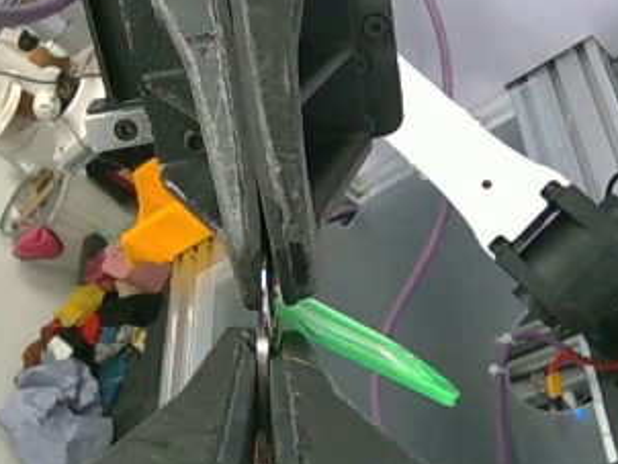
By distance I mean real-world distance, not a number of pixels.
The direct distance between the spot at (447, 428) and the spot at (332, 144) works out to 20.0 inches.
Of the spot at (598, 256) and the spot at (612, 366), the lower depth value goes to the spot at (598, 256).
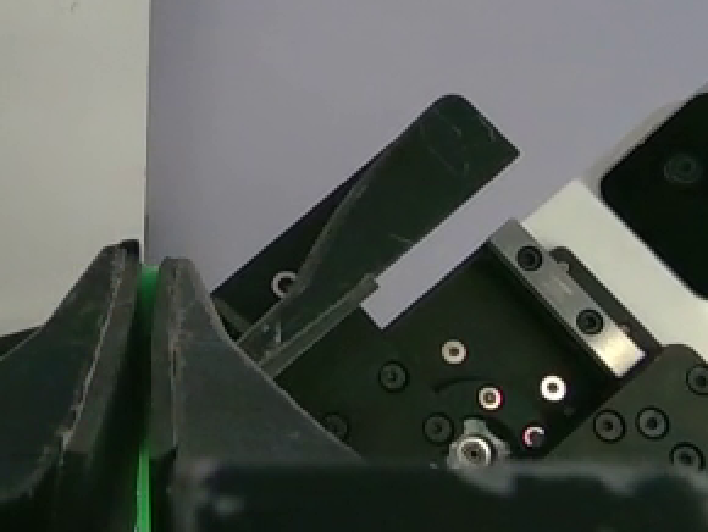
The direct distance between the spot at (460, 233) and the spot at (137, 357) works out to 27.0 inches.
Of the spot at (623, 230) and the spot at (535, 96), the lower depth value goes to the spot at (623, 230).
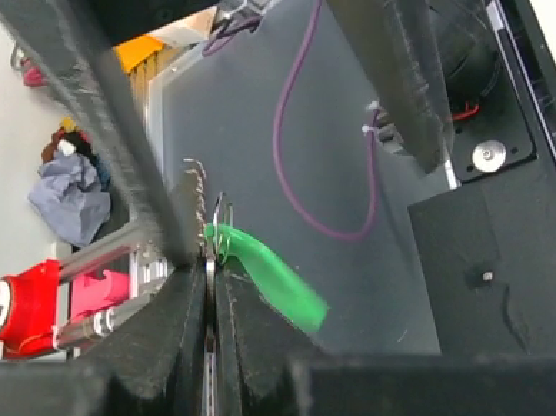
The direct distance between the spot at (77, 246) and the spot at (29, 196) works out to 11.7 inches.
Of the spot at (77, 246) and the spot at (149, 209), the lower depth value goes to the spot at (149, 209).
